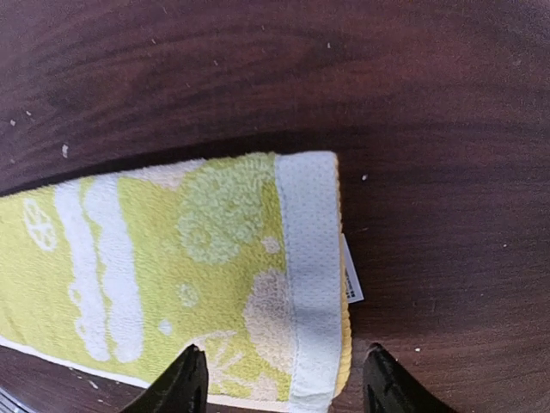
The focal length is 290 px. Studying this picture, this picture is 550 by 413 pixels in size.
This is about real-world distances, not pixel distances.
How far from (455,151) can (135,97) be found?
0.469ft

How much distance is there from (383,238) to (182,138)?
0.306 ft

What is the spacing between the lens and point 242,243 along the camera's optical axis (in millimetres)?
105

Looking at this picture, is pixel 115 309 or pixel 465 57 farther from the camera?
pixel 115 309

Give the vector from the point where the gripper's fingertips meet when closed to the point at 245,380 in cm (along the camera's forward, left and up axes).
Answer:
(2.4, 1.7, -2.6)

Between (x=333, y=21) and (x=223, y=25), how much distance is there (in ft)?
0.156

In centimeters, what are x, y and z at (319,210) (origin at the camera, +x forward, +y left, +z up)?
(9.8, -1.3, -0.2)

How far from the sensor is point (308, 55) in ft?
0.349

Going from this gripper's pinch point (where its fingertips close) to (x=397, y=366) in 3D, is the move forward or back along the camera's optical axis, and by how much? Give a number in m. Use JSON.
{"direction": "back", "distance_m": 0.021}

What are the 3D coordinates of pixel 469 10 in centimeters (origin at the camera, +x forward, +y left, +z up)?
(9.3, -8.7, 8.9)

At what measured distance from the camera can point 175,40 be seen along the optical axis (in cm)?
11.3

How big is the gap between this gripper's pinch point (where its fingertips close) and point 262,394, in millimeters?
41

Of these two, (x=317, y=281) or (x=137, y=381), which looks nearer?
(x=317, y=281)

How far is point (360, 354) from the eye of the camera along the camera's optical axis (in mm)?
120

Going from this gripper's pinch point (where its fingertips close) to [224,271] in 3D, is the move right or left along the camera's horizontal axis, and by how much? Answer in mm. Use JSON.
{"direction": "left", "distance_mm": 23}

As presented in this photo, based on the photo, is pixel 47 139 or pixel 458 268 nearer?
pixel 458 268

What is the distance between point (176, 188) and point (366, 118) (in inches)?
3.04

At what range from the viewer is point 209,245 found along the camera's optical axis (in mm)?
107

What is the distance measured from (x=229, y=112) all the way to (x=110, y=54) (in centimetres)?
7.7

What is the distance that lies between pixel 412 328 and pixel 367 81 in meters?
0.108

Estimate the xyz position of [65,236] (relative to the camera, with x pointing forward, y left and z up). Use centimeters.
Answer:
(12.2, 11.0, -1.6)

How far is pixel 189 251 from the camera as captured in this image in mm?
110

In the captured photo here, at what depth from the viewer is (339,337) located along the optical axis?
107 mm

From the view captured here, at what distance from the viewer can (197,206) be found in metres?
0.104

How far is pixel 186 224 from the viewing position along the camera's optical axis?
0.350 feet
